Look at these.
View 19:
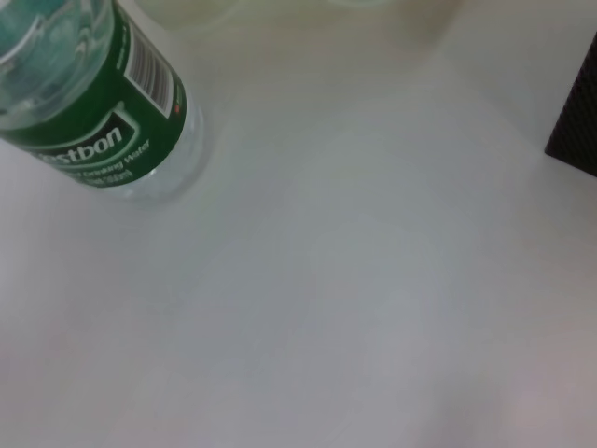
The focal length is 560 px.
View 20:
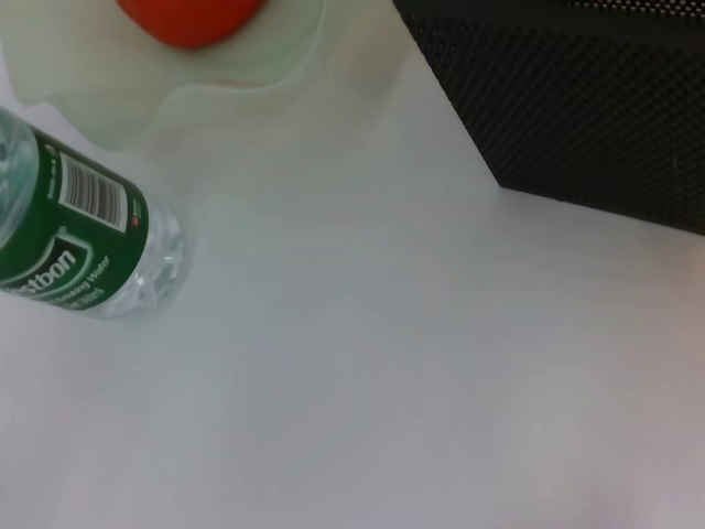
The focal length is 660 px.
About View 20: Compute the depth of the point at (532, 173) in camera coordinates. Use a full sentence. The camera depth at the point at (532, 173) is 217 mm.
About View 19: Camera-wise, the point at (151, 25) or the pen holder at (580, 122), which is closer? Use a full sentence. Between the point at (151, 25) and the pen holder at (580, 122), the lens is nearest to the pen holder at (580, 122).
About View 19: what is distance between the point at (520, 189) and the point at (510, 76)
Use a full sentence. The distance of the point at (520, 189) from the point at (510, 76) is about 48 mm.
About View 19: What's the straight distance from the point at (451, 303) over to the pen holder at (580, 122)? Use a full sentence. Between the point at (451, 303) and the pen holder at (580, 122), the distance is 75 mm.
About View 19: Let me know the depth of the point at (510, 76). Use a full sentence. The point at (510, 76) has a depth from the camera of 227 mm.
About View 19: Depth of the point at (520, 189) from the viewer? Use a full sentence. Along the camera's viewing axis, the point at (520, 189) is 214 mm out.
